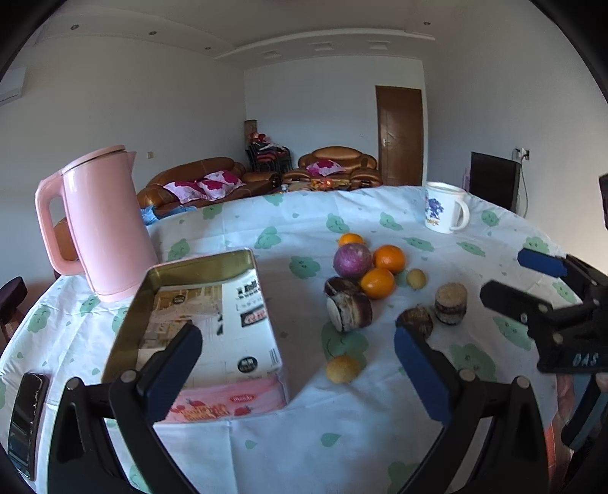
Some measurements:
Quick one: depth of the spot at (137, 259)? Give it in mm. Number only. 305
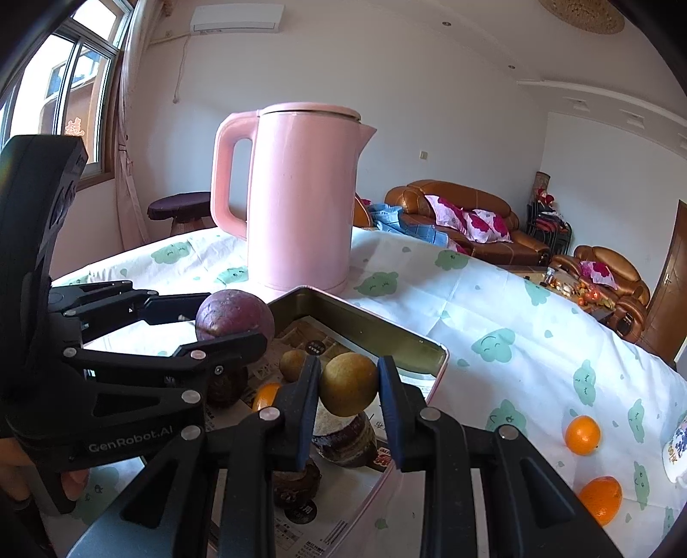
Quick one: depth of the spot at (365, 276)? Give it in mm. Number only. 376
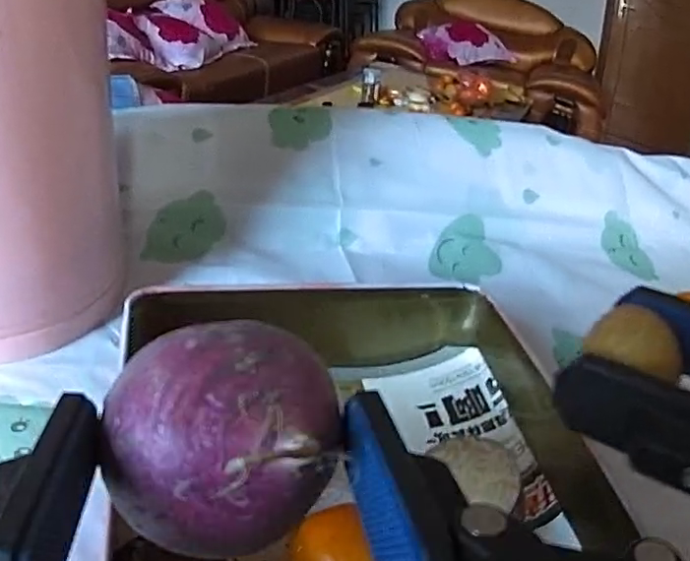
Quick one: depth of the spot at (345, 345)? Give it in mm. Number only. 260
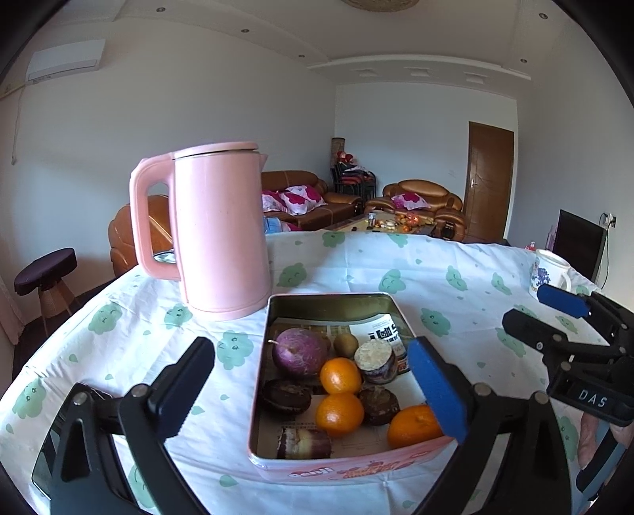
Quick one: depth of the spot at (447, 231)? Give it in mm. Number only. 2893
